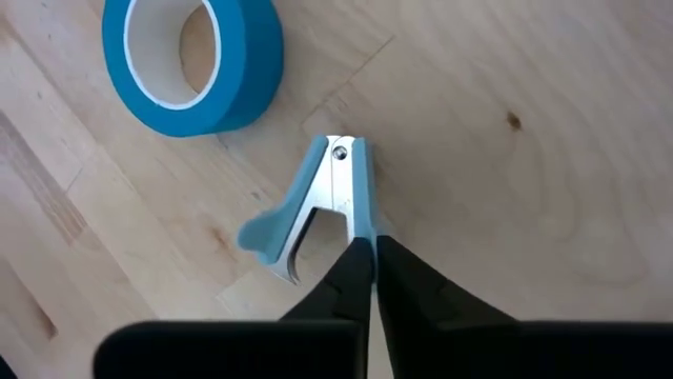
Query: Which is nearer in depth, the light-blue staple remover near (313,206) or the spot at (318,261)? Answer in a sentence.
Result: Weighing the light-blue staple remover near (313,206) against the spot at (318,261) for camera distance, the nearer is the light-blue staple remover near (313,206).
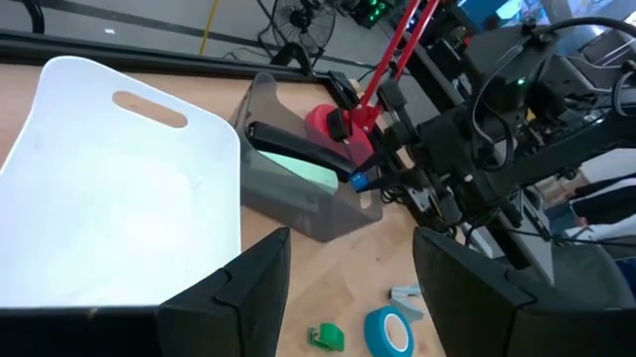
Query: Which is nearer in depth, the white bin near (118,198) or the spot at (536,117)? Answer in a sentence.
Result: Weighing the white bin near (118,198) against the spot at (536,117) for camera distance, the nearer is the white bin near (118,198).
